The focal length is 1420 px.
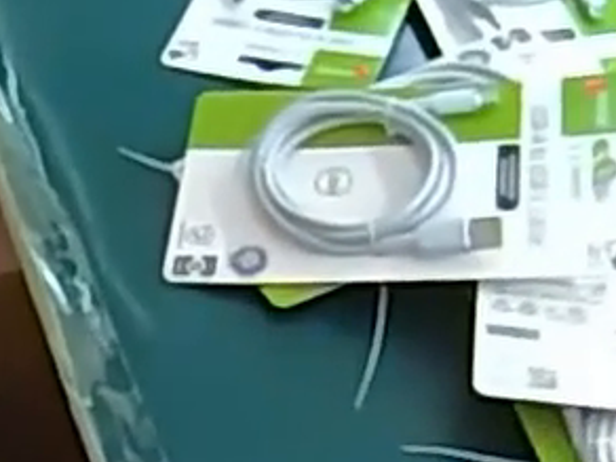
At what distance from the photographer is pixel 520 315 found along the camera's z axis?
20.40 inches

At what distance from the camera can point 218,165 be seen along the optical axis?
1.910ft

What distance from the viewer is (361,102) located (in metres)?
0.58

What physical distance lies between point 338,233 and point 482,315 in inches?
2.52

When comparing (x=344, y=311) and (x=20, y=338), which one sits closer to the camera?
(x=344, y=311)

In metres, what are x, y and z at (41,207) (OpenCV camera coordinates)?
(-0.109, -0.010, 0.577)

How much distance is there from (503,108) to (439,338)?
0.11 m

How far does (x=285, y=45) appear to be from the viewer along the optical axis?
667 millimetres

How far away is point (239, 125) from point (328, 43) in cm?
9.4

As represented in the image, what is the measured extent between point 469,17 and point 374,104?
11.4cm

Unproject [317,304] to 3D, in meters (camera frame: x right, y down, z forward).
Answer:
(0.004, 0.028, 0.540)

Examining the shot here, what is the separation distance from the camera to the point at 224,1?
682 millimetres

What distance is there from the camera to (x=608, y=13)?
0.69 metres

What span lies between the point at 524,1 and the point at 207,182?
200 millimetres

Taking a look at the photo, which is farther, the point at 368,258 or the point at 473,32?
the point at 473,32

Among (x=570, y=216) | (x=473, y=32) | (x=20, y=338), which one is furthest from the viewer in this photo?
(x=20, y=338)

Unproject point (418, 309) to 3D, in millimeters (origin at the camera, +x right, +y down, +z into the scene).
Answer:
(41, 29, 530)

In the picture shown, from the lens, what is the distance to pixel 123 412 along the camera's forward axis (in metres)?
0.50

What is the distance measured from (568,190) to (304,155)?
4.19 inches

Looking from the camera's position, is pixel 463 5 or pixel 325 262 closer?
pixel 325 262

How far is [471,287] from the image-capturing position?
0.53 m

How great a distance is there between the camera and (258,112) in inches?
23.41

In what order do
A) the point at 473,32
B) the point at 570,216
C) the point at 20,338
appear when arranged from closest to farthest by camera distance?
the point at 570,216 → the point at 473,32 → the point at 20,338
